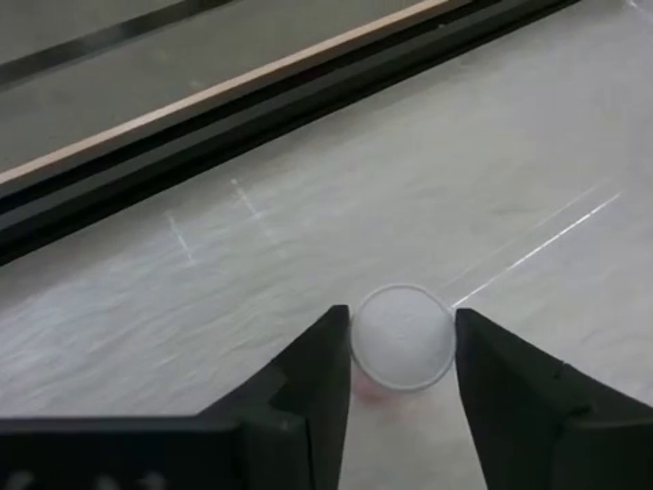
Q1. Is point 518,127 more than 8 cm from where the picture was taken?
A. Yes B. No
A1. A

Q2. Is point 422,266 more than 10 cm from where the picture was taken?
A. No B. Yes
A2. B

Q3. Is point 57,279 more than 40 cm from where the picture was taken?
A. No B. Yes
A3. A

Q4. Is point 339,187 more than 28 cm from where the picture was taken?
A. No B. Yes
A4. A

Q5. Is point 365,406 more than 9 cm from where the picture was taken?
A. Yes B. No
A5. A

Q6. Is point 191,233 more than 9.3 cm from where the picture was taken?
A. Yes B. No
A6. A

